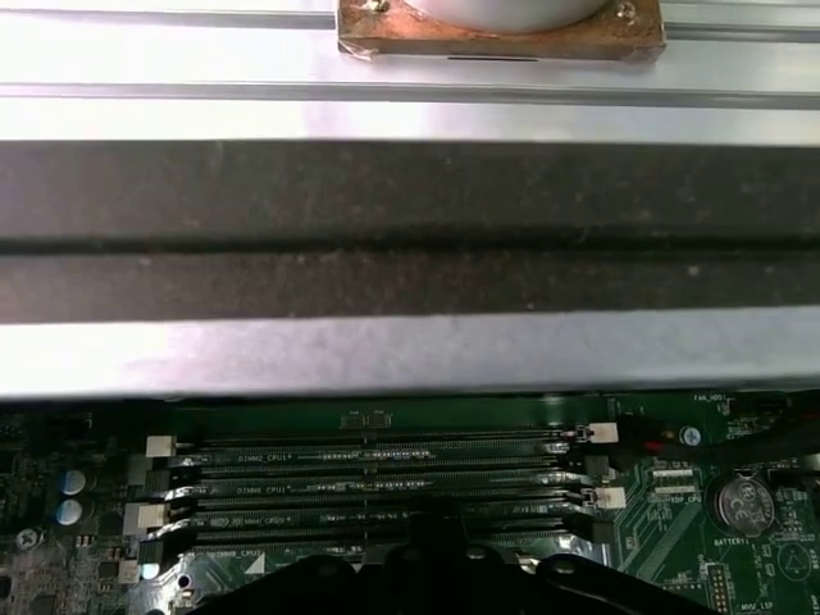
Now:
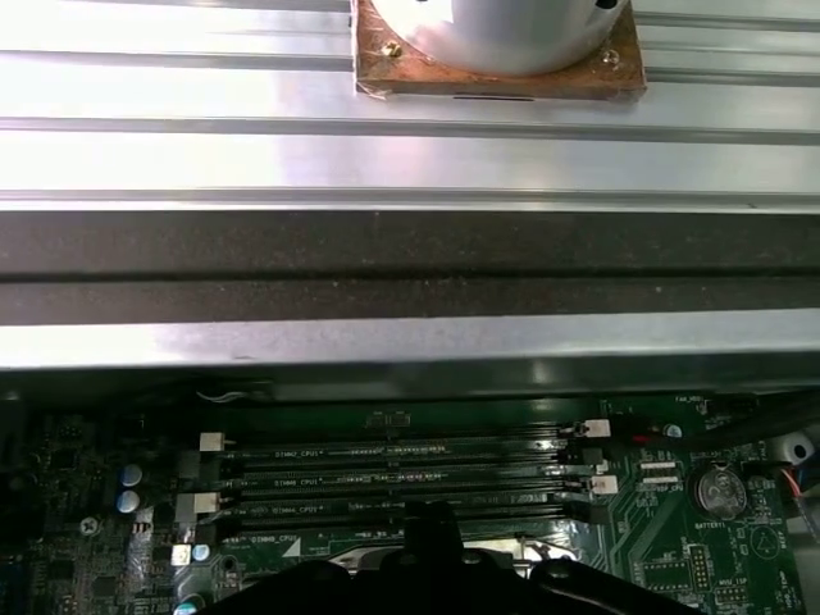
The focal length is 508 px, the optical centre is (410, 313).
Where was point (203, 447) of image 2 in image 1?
[150, 453]
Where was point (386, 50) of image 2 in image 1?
[371, 4]
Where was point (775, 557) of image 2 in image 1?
[806, 579]
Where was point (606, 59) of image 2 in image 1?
[620, 13]
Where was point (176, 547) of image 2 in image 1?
[123, 563]
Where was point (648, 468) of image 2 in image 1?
[662, 476]
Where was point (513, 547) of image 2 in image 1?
hidden
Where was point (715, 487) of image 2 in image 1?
[738, 499]
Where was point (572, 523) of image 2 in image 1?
[572, 539]
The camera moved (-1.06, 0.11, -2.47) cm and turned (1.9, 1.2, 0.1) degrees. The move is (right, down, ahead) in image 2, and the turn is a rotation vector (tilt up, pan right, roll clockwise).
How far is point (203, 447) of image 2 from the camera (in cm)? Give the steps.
In image 1: (150, 453)
Lens distortion: small
Without the rotation = (150, 453) rotated by (-1.9, -1.2, -0.1) degrees = (134, 473)
Disparity in x = 134 − 203 = -69 px
Pixels from centre = 134 − 410 = -276 px
Depth = (focal length × move right − pixels from centre × move ahead) ÷ disparity = (508 × (-1.06) − (-276) × (-2.47)) ÷ (-69) = (-538.48 − 681.72) ÷ (-69) = -1220.2 ÷ (-69) = 17.7 cm
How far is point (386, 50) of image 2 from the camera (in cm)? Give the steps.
In image 1: (371, 4)
Lens distortion: small
Without the rotation = (371, 4) rotated by (-1.9, -1.2, -0.1) degrees = (361, 26)
Disparity in x = 361 − 386 = -25 px
Pixels from centre = 361 − 410 = -49 px
Depth = (focal length × move right − pixels from centre × move ahead) ÷ disparity = (508 × (-1.06) − (-49) × (-2.47)) ÷ (-25) = (-538.48 − 121.03) ÷ (-25) = -659.51 ÷ (-25) = 26.4 cm
